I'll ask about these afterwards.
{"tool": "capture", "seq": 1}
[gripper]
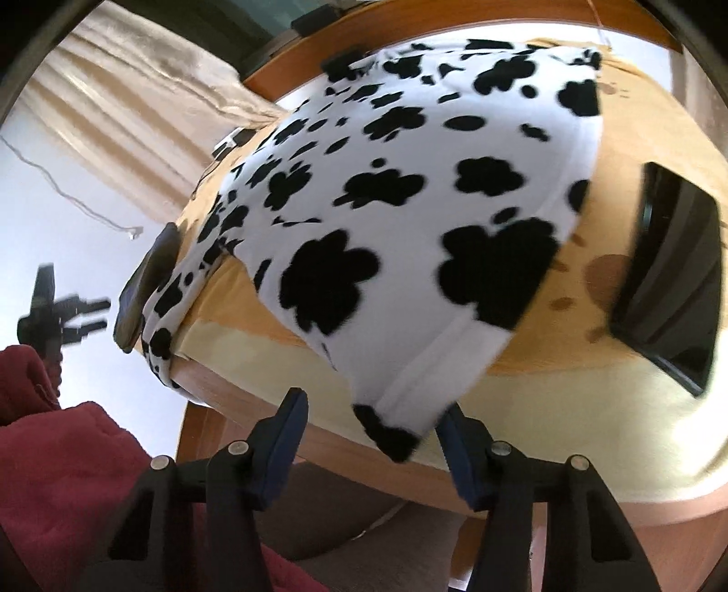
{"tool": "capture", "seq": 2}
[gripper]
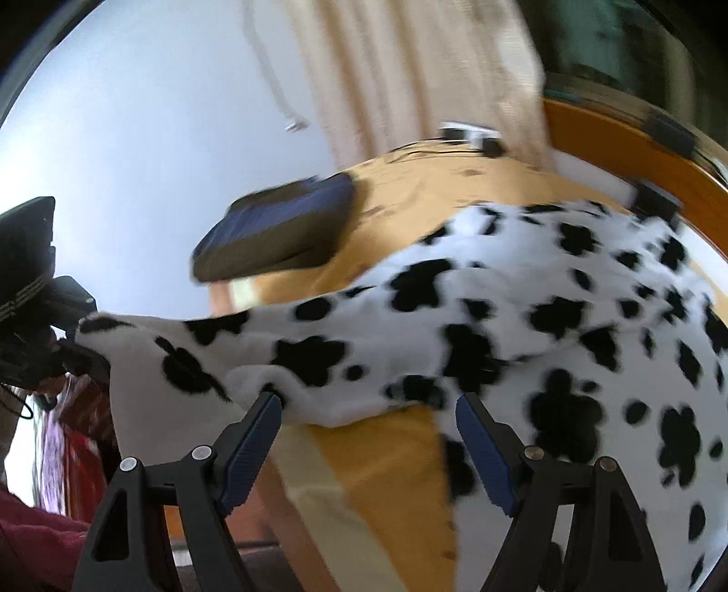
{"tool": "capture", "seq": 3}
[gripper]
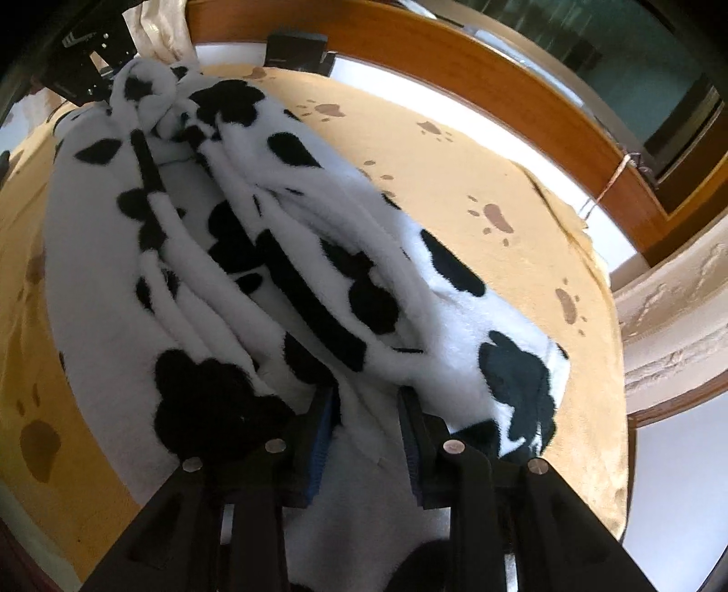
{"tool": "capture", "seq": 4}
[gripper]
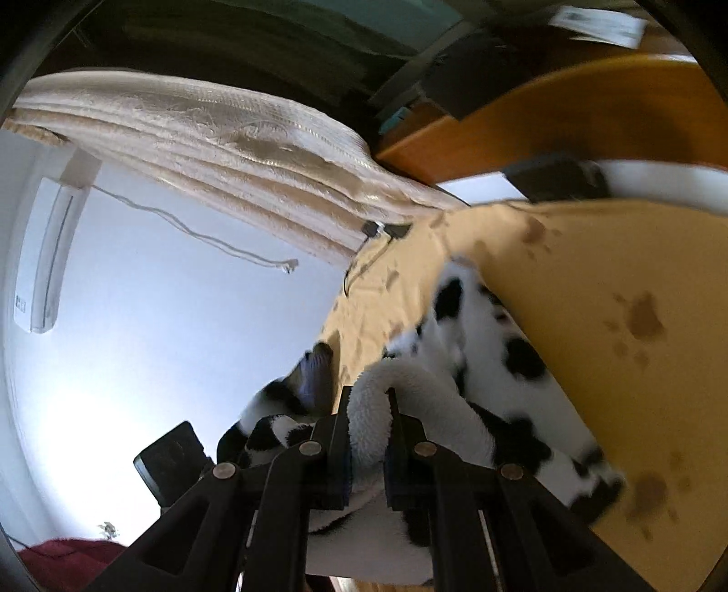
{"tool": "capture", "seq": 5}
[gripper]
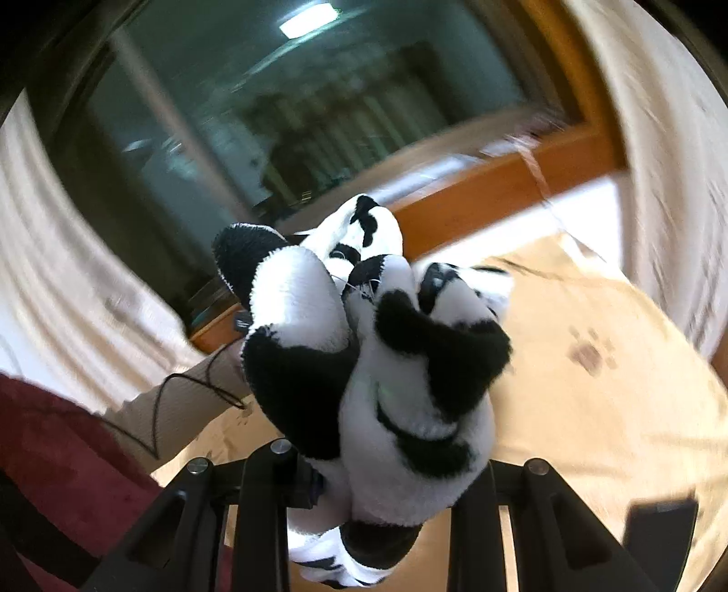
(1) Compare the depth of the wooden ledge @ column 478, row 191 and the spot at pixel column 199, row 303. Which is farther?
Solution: spot at pixel column 199, row 303
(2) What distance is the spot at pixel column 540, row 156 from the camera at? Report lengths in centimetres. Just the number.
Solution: 37
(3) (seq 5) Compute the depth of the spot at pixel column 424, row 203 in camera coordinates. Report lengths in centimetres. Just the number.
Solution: 46
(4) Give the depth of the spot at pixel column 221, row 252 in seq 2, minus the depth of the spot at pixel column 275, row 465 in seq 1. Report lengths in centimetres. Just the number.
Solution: 31
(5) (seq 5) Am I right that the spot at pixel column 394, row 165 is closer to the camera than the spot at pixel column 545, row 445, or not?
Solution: no
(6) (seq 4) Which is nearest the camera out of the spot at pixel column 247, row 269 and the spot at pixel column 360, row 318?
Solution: spot at pixel column 360, row 318
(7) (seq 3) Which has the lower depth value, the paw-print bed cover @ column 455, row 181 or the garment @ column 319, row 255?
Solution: garment
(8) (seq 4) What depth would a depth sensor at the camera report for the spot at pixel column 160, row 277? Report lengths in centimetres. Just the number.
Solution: 105
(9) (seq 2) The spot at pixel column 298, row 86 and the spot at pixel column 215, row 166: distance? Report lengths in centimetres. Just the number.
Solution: 47
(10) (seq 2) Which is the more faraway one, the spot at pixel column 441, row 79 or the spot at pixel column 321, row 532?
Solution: spot at pixel column 441, row 79
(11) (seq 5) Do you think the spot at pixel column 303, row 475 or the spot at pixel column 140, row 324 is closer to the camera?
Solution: spot at pixel column 303, row 475
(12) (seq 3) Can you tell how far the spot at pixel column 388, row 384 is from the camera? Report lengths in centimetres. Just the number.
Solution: 11
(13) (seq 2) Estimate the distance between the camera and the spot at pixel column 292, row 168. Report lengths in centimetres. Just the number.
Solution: 106
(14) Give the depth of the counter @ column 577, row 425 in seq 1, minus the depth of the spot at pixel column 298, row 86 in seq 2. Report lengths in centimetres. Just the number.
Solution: -71
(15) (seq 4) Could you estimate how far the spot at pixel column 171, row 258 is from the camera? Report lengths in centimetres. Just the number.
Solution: 106
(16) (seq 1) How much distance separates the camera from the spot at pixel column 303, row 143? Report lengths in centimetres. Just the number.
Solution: 34
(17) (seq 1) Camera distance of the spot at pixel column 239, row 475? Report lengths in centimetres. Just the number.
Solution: 6
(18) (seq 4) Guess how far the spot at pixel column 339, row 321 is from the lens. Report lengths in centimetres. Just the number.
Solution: 67
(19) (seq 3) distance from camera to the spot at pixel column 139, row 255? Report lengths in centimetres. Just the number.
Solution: 10
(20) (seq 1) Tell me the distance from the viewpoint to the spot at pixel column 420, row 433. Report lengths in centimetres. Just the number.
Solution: 11
